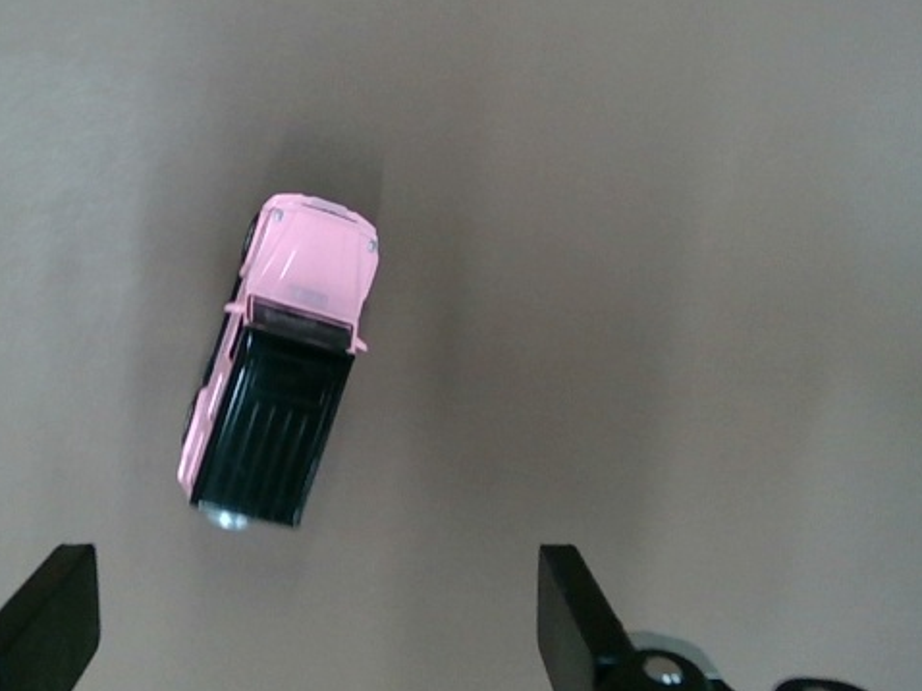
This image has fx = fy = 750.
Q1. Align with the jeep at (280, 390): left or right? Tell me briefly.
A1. Confirmed: left.

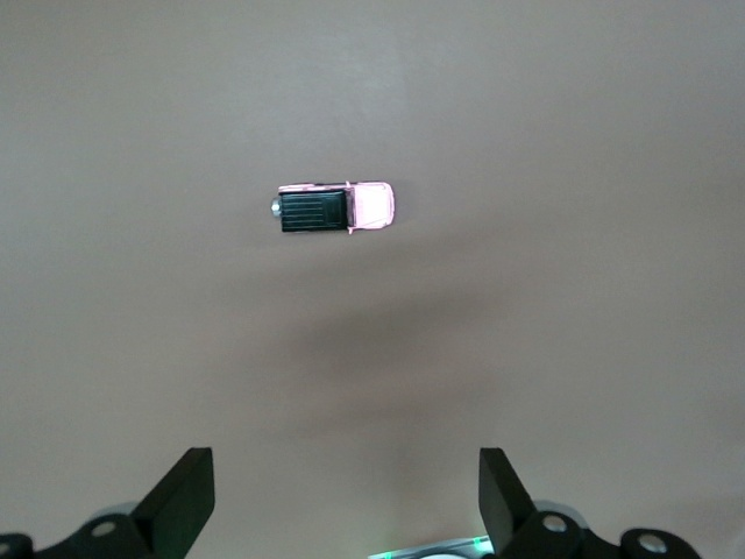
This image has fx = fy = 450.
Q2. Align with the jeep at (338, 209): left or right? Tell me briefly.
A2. Confirmed: left.

